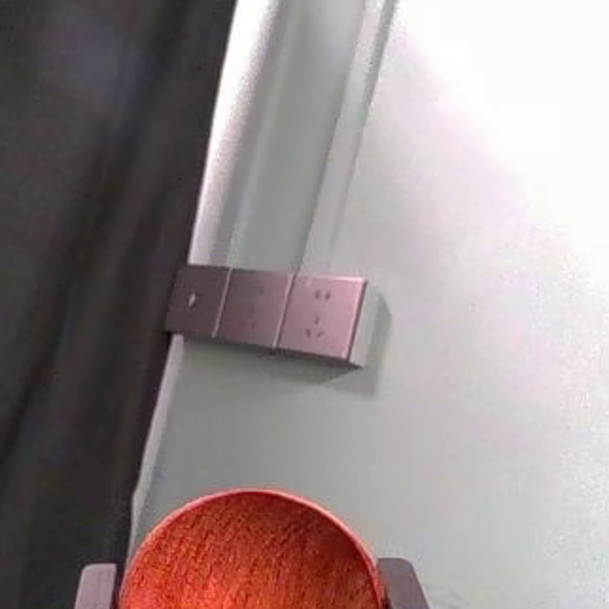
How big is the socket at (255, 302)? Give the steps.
True size ≈ 8.5 cm
Endpoints: (245, 344), (263, 270)
Apparent size = √((263 − 245)² + (344 − 270)²) = 76 px
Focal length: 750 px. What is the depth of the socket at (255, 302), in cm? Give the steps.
Depth = focal length × true size / apparent size = 750 × 8.5 / 76 = 83.9 cm
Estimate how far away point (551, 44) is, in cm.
72.3
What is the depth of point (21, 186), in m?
0.845
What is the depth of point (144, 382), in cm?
91.6
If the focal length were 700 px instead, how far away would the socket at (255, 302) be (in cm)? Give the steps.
Depth = focal length × true size / apparent size = 700 × 8.5 / 76 = 78.3 cm
